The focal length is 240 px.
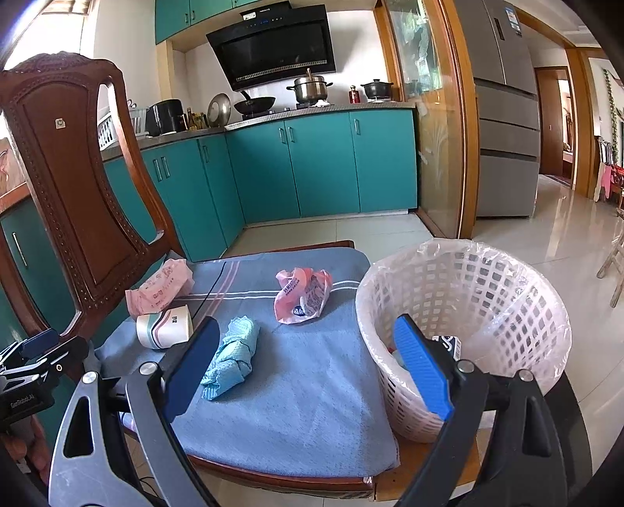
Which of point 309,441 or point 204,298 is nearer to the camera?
point 309,441

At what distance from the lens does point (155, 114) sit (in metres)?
1.070

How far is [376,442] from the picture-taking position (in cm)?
15.4

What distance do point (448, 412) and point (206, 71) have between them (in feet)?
7.916

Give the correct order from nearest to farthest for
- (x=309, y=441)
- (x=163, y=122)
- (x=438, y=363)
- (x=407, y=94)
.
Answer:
1. (x=438, y=363)
2. (x=309, y=441)
3. (x=163, y=122)
4. (x=407, y=94)

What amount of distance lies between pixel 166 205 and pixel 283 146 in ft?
2.821

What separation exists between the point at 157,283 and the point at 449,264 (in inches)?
18.53

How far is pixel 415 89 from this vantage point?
1.171m

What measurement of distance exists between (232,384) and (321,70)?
80.62 inches

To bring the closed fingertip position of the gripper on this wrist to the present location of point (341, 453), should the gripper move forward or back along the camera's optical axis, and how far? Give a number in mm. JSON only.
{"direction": "forward", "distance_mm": 19}

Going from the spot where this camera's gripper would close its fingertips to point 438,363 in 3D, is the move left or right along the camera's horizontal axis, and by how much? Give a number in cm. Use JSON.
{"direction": "right", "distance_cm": 4.5}

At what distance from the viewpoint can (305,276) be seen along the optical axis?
303 millimetres

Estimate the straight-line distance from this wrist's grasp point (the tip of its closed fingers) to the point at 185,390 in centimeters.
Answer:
7.7

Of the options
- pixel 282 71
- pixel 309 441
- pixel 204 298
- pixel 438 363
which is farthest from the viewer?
pixel 282 71

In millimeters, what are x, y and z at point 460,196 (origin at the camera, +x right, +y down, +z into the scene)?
(682, -255, 906)

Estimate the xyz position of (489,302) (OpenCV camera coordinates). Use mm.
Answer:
(298, 82, 307)

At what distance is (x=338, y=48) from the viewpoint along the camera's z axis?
55.74 inches

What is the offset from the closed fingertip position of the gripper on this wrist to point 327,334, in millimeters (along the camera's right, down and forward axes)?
(22, 62, 150)

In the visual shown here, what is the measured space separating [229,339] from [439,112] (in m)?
1.303

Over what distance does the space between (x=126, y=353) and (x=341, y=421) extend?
0.342 meters

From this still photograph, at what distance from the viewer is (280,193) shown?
1.612m

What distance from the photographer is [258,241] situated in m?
1.559

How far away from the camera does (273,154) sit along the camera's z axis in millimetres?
1476

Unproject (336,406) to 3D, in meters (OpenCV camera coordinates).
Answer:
(0.026, 0.146, 0.193)

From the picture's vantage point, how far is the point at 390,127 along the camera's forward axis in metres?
1.313

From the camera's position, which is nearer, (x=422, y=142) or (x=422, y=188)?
(x=422, y=142)
